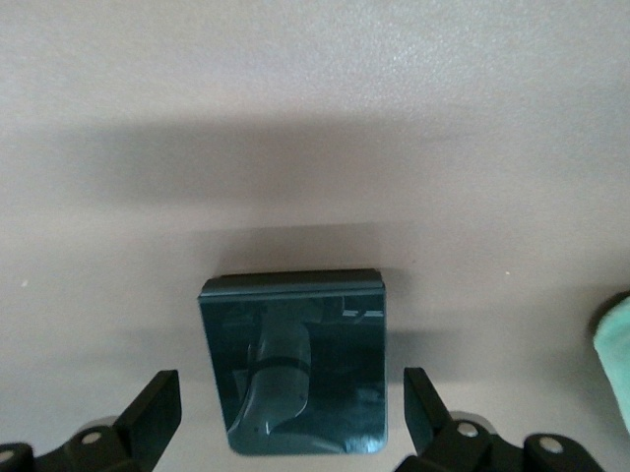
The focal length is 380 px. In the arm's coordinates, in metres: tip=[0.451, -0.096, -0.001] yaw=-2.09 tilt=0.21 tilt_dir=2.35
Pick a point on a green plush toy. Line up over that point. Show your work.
Green plush toy: pixel (611, 339)
Where the gripper would land: (292, 376)
Gap right in the picture ≈ 0.123 m
Gap up in the picture ≈ 0.024 m
Picture right, in the arm's axes = (cos(yaw), sin(yaw)) = (cos(-2.09), sin(-2.09)) = (-0.496, -0.868)
Picture up, in the arm's axes = (-sin(yaw), cos(yaw)) = (0.868, -0.496)
Move = gap right * picture right + gap up * picture up = 0.123 * (-0.496, -0.868) + 0.024 * (0.868, -0.496) = (-0.040, -0.119) m
New position = tip + move = (0.451, -0.096) + (-0.040, -0.119) = (0.411, -0.215) m
Length of the move = sqrt((-0.040)^2 + (-0.119)^2) = 0.126 m
Lined up before the move (within 0.02 m)? 0.126 >= 0.02, so no
